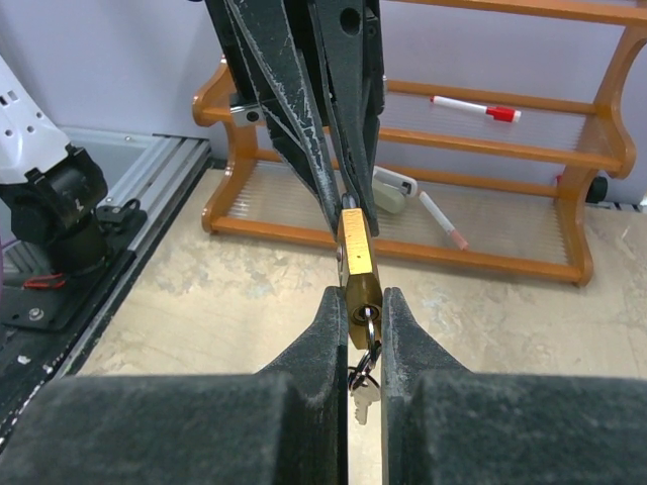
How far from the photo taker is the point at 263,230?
0.578 metres

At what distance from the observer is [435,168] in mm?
686

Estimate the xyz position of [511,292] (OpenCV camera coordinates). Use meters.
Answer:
(0.231, 0.061, 0.517)

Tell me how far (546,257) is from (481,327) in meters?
0.158

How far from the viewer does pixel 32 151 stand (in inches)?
17.07

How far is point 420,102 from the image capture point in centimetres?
55.4

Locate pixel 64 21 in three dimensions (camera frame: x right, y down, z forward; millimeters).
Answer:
(-373, -320, 678)

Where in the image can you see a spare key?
(363, 374)

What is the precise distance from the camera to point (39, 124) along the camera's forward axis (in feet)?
1.446

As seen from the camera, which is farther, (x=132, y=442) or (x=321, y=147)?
(x=321, y=147)

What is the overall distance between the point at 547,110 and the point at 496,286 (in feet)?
0.775

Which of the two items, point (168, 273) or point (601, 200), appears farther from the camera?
point (601, 200)

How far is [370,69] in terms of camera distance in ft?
0.672

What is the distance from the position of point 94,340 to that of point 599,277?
60.7 centimetres

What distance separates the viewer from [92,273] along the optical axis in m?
0.540

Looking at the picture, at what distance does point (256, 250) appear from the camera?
1.911 ft

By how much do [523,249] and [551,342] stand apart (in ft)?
0.477

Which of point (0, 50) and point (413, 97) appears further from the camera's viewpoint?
point (0, 50)
